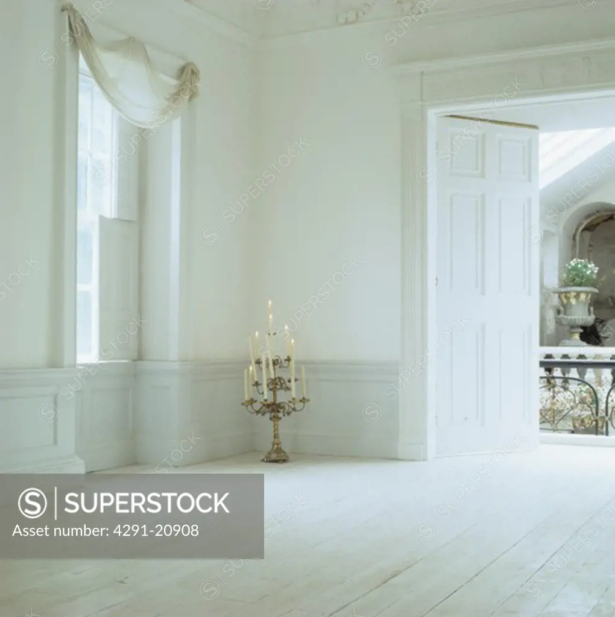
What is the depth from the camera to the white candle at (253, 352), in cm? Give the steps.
Edges: (255, 331), (255, 380)
Real size parallel to the image plane ≈ 33.3 cm
Apparent size = 380 - 331 = 49 px
Focal length ≈ 920 px
Depth = focal length · real size / apparent size = 920 · 33.3 / 49 = 625.2 cm
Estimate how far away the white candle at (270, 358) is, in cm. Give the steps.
Edges: (269, 333), (271, 378)
Real size parallel to the image plane ≈ 34.3 cm
Apparent size = √((271 - 269)² + (378 - 333)²) = 45 px
Depth = focal length · real size / apparent size = 920 · 34.3 / 45 = 701.2 cm
